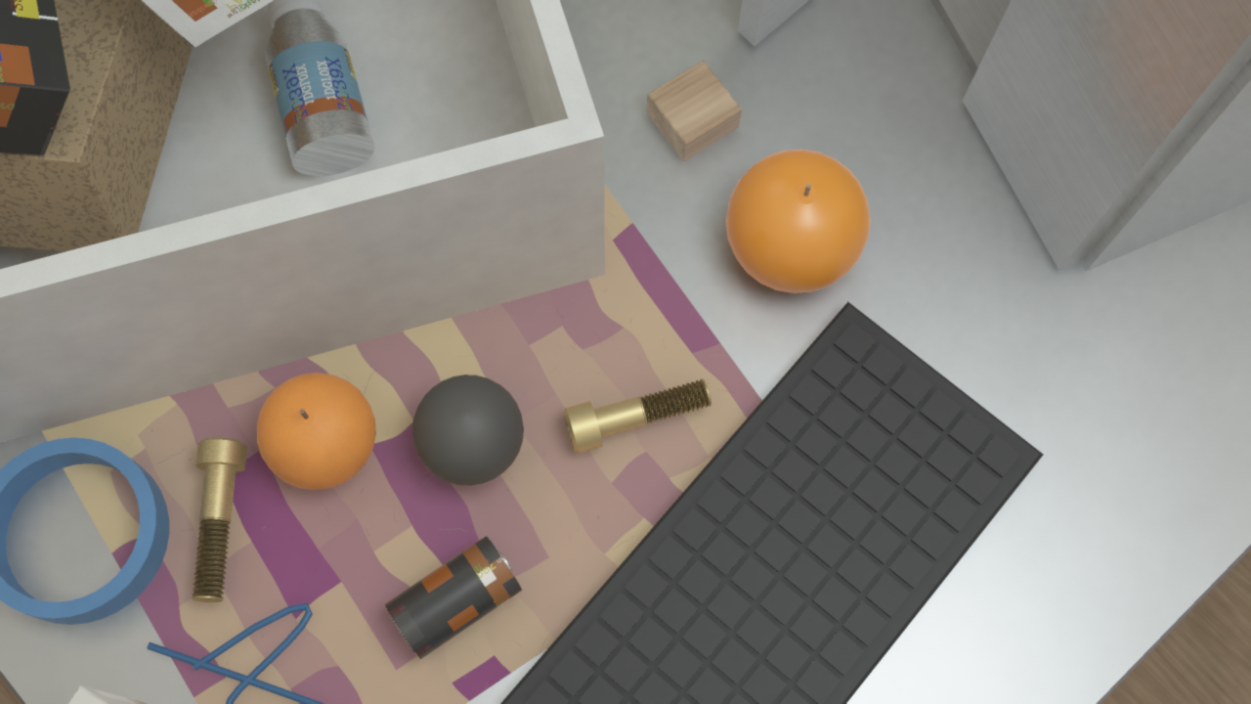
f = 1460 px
<question>How much distance separates the camera from the bottle seen at x=316, y=90, in cm? No need to be exact. Number only.</question>
<answer>78</answer>
<question>Estimate depth: the ball seen at x=467, y=429. I need it in cm. No need to be exact. Number only.</question>
<answer>72</answer>
<question>Give me the direct distance from the block seen at x=693, y=110 to the bolt seen at x=630, y=414. I need it in cm. No need to be exact. Number only.</question>
<answer>18</answer>
<question>Give me the depth of pixel x=1109, y=121. I need it in cm. No need to be exact. Number only.</question>
<answer>69</answer>
